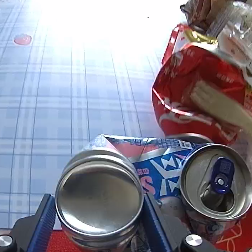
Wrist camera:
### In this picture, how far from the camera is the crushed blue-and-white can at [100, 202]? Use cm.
The camera is 10.9 cm from the crushed blue-and-white can at [100, 202].

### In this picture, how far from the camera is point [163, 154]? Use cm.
The camera is 14.1 cm from point [163, 154].

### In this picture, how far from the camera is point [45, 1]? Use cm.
The camera is 33.1 cm from point [45, 1].

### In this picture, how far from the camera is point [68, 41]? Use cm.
The camera is 27.5 cm from point [68, 41].

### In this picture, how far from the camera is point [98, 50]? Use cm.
The camera is 27.9 cm from point [98, 50].

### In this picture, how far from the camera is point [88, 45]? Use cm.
The camera is 27.9 cm from point [88, 45].

